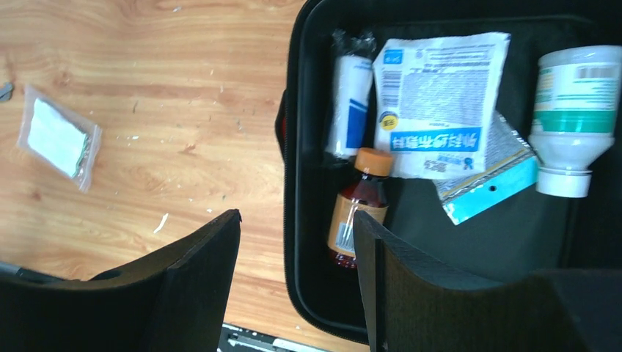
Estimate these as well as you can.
| the white printed packet at (x=437, y=73) real width | 8.5 centimetres |
| the white bottle at (x=577, y=92) z distance from camera | 20.4 centimetres |
